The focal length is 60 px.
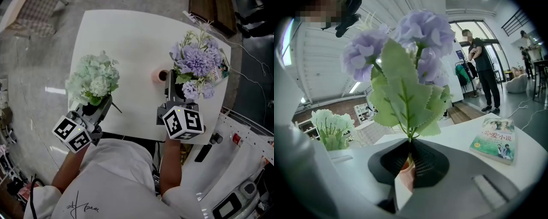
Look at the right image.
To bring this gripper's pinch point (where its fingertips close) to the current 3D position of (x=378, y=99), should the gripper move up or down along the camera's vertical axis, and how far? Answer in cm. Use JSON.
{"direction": "up", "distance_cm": 6.5}

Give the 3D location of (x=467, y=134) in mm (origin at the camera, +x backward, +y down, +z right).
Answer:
(-216, 117, 244)

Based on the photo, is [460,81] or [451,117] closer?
[451,117]

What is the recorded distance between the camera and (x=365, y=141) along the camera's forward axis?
1.08m

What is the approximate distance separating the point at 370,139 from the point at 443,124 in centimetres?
186.3

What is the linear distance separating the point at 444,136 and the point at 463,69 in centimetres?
319.6

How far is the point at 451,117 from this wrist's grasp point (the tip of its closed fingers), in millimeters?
2049

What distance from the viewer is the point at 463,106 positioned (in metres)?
1.84

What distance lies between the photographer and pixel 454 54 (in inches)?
85.61

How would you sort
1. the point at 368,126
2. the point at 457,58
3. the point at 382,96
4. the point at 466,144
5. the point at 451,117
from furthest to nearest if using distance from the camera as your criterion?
1. the point at 457,58
2. the point at 451,117
3. the point at 368,126
4. the point at 466,144
5. the point at 382,96

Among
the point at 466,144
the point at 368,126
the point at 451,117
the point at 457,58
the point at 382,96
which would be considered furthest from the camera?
the point at 457,58

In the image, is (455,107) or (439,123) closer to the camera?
(439,123)

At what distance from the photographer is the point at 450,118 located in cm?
180.9

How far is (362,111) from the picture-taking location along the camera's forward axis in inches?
162.04

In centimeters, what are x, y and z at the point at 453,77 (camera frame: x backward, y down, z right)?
(-220.6, -122.8, 170.3)

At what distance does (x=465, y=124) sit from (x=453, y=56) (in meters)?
3.59

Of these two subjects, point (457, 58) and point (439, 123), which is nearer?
point (439, 123)

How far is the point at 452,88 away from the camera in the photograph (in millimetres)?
2304

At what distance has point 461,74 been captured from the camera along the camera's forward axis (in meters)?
2.16

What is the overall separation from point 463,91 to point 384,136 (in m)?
3.28

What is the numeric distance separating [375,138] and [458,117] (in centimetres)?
208.4

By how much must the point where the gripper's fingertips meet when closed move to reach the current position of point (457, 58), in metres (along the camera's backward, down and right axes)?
(-2.060, -2.304, 2.168)

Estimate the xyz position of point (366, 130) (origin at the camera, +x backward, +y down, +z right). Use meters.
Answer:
(-1.077, 0.441, -0.868)

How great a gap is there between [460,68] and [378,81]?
337.6cm

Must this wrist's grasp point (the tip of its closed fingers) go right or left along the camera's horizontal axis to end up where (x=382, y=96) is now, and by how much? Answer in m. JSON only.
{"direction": "left", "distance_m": 0.036}

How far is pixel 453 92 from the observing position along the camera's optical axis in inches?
91.48

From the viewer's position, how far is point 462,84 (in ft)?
7.49
